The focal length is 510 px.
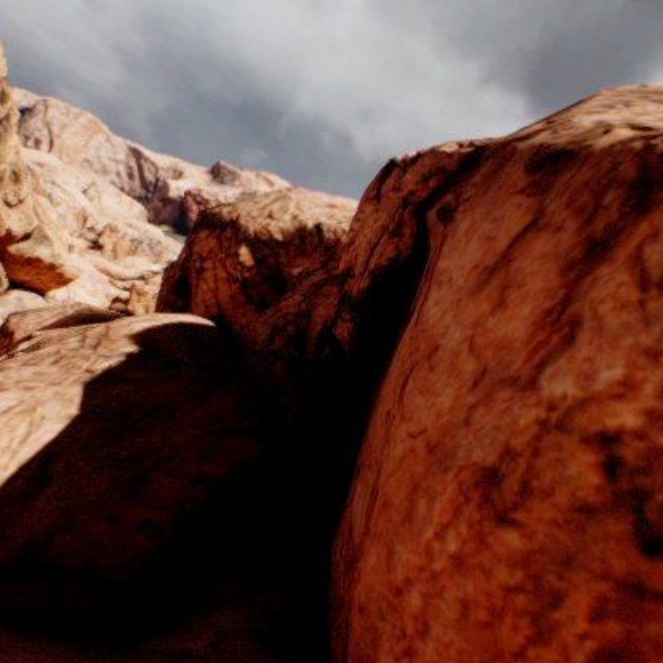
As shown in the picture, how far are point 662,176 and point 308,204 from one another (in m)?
19.7

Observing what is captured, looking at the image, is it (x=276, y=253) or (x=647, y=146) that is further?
(x=276, y=253)

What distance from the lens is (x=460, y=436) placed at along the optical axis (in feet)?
17.6

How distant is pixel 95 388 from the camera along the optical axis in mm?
14090

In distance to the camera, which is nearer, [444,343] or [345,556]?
[444,343]

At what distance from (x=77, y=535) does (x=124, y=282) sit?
64957 millimetres

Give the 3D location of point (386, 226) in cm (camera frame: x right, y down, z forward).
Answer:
(143, -254, 1263)

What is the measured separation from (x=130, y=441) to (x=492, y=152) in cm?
985

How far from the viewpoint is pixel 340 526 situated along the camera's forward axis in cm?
1023

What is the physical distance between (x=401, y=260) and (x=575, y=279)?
7427mm

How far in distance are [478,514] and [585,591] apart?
113 centimetres

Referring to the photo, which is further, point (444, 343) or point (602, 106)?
point (602, 106)

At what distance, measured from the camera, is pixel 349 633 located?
21.4ft

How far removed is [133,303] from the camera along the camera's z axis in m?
62.2

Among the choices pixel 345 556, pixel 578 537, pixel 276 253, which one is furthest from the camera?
pixel 276 253

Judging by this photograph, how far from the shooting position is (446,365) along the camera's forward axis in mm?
6615

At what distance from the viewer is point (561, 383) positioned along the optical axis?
4.13 m

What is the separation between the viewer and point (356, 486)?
32.3 feet

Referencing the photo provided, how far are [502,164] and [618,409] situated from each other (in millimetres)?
5845

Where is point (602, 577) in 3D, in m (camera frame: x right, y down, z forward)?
(2.09, 1.89, 3.60)

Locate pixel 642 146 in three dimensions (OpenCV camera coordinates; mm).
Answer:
(3027, -1789, 4711)

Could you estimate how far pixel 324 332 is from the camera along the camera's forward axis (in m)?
15.8

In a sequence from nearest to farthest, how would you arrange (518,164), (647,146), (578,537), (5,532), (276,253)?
(578,537) → (647,146) → (518,164) → (5,532) → (276,253)
